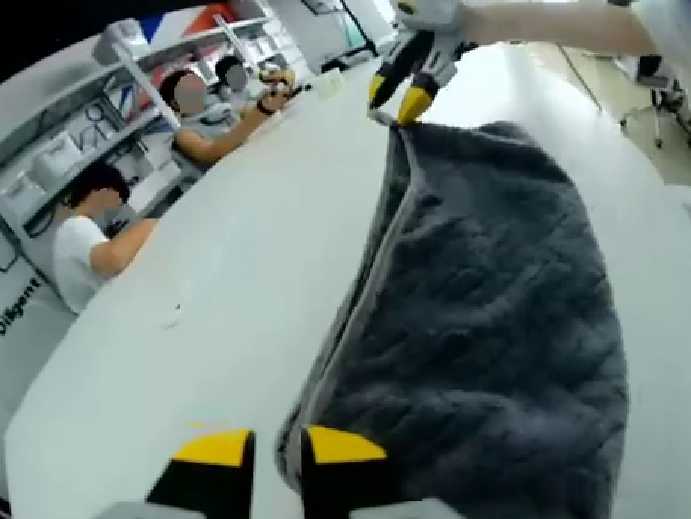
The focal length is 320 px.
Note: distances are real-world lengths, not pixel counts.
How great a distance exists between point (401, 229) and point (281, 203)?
1.019 feet

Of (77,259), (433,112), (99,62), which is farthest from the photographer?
(99,62)

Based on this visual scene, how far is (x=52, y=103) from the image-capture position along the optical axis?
4.573ft

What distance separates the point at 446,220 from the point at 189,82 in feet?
6.148

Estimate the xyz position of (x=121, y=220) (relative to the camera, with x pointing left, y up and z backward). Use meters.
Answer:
(1.597, 0.321, -1.886)

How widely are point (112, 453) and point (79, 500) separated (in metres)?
0.088

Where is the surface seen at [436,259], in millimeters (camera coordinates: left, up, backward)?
(-62, 1, -212)

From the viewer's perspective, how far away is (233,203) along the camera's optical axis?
0.644 m

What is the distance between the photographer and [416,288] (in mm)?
206

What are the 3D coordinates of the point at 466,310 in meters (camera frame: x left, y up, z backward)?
(-0.074, -0.029, -0.181)

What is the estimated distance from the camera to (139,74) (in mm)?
2069

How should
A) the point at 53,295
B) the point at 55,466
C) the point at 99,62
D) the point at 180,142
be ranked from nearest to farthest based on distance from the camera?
1. the point at 55,466
2. the point at 180,142
3. the point at 53,295
4. the point at 99,62

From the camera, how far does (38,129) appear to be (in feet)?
4.985

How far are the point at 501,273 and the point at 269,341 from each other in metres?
0.200

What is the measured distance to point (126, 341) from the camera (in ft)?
1.349

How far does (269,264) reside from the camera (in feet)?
1.234

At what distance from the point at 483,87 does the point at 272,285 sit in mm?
572

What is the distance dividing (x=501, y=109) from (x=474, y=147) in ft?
0.805

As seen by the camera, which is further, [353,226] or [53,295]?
[53,295]

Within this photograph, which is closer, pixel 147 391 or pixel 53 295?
pixel 147 391

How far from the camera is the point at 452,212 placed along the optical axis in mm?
240

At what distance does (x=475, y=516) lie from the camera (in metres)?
0.101

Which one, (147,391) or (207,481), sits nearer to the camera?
(207,481)
